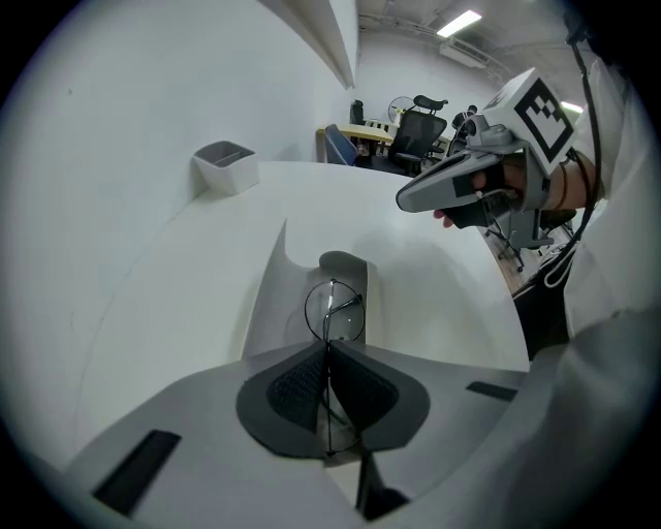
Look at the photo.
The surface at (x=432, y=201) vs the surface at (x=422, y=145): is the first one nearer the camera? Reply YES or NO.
YES
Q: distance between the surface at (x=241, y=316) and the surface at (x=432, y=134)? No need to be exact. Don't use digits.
sixty-one inches
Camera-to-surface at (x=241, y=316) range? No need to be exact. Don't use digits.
five inches
